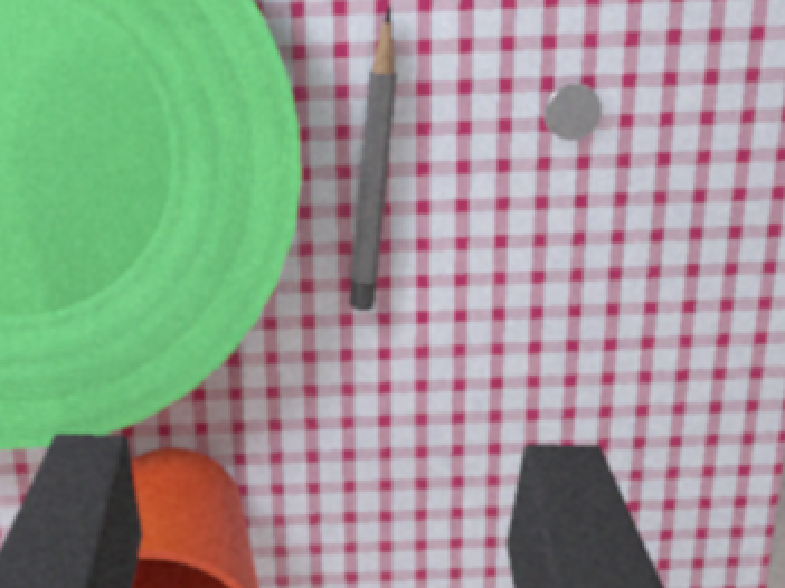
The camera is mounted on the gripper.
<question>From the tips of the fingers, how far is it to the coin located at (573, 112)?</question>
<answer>around 31.0 centimetres</answer>
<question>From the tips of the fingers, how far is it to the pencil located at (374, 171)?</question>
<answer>around 28.6 centimetres</answer>
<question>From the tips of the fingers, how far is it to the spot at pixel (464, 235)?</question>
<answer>around 30.7 centimetres</answer>
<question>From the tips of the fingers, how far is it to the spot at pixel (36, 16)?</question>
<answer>around 30.1 centimetres</answer>
